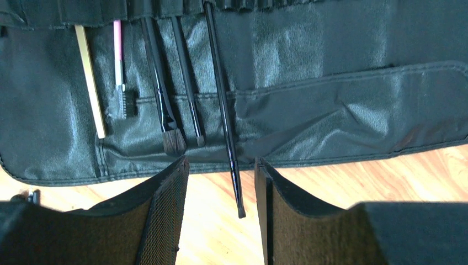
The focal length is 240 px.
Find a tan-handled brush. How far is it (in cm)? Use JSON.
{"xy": [78, 27], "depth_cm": 19.4}
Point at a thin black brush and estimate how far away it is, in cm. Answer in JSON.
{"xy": [174, 142], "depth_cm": 20.6}
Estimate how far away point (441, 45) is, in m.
0.187
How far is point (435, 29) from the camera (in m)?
0.185
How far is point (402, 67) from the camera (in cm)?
18.2
